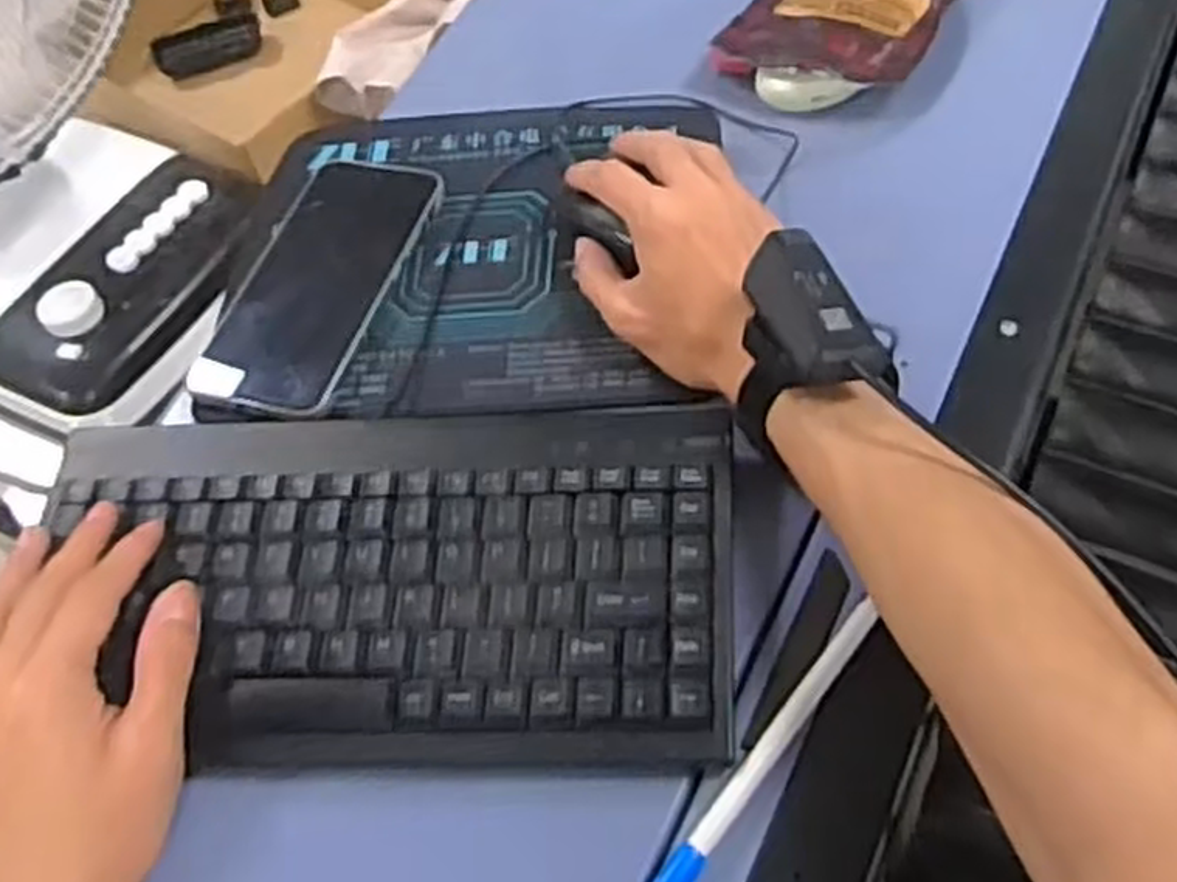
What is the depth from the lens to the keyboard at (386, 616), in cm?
45.7
